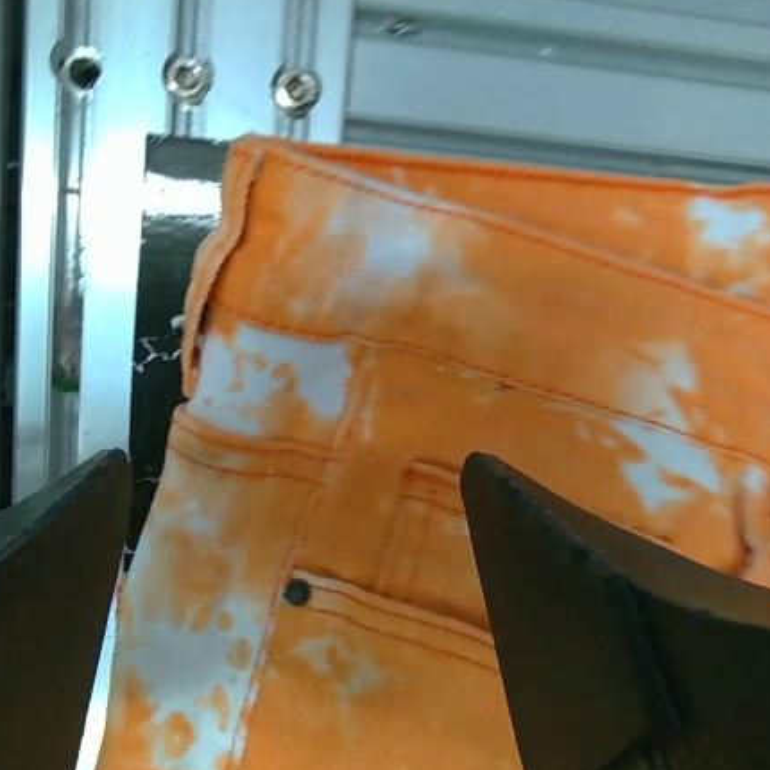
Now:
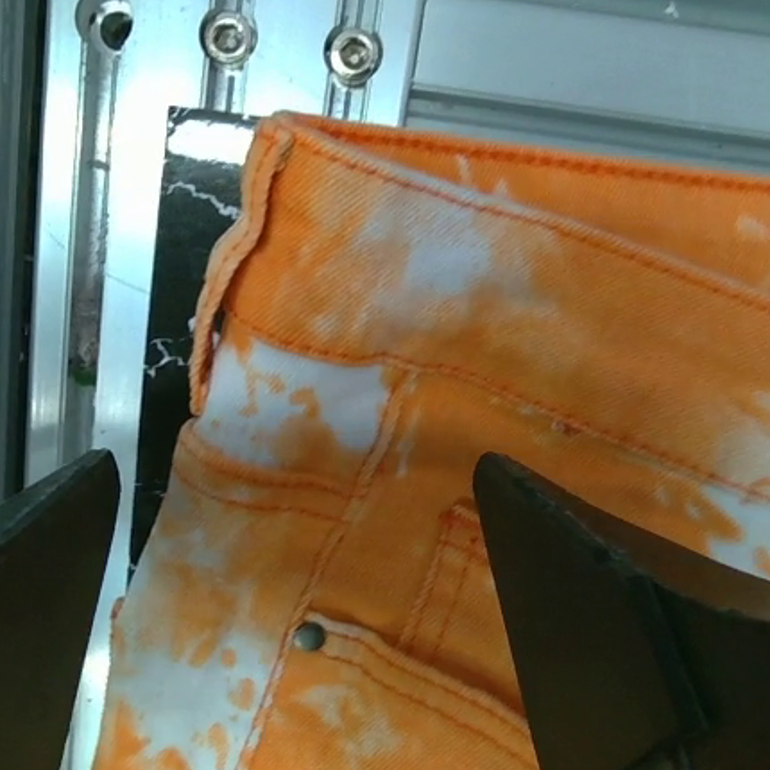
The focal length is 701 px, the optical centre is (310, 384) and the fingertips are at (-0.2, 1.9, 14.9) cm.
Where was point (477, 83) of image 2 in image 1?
[399, 111]
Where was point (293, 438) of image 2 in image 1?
[275, 409]
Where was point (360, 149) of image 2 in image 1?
[320, 161]
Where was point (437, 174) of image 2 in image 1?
[383, 180]
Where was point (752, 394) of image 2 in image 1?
[642, 344]
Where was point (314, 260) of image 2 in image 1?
[288, 252]
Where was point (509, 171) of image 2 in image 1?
[436, 178]
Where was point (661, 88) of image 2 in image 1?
[545, 113]
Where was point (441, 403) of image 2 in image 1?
[397, 373]
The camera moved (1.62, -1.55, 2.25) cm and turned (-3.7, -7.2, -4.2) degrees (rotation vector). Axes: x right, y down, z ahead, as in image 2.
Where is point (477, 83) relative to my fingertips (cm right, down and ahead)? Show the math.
In image 1: (399, 111)
Lens distortion: small
Without the rotation = (399, 111) rotated by (3.7, 7.2, 4.2) degrees = (517, 60)
Disparity in x = 517 - 477 = 40 px
Pixels from centre = 517 - 310 = 207 px
Depth = (focal length · move right - pixels from centre · move ahead) / disparity = (701 · 1.62 - 207 · 2.25) / 40 = (1135.62 - 465.75) / 40 = 669.87 / 40 = 16.7 cm
Right of the camera = (x - centre x) · depth / focal length = (477 - 310) · 16.7 / 701 = 4.0 cm
Down from the camera = (y - centre y) · depth / focal length = (83 - 384) · 16.7 / 701 = -7.2 cm
From the fingertips = (right, down, depth) - fingertips = (4.0, -7.2, 16.7) - (-0.2, 1.9, 14.9) = (4.2, -9.1, 1.8) cm
Is that point where the fingertips would close? no
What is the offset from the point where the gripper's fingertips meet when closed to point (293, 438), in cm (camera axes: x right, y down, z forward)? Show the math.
In image 1: (275, 409)
Lens distortion: small
Without the rotation = (275, 409) rotated by (3.7, 7.2, 4.2) degrees = (363, 364)
Disparity in y = 364 - 438 = -74 px
Pixels from centre = 364 - 384 = -20 px
Depth = (focal length · move down - pixels from centre · move ahead) / disparity = (701 · (-1.55) - (-20) · 2.25) / (-74) = (-1086.55 - (-45)) / (-74) = -1041.55 / (-74) = 14.1 cm
Right of the camera = (x - centre x) · depth / focal length = (293 - 310) · 14.1 / 701 = -0.3 cm
Down from the camera = (y - centre y) · depth / focal length = (438 - 384) · 14.1 / 701 = 1.1 cm
From the fingertips = (right, down, depth) - fingertips = (-0.3, 1.1, 14.1) - (-0.2, 1.9, 14.9) = (-0.1, -0.8, -0.8) cm
Is that point where the fingertips would close? maybe
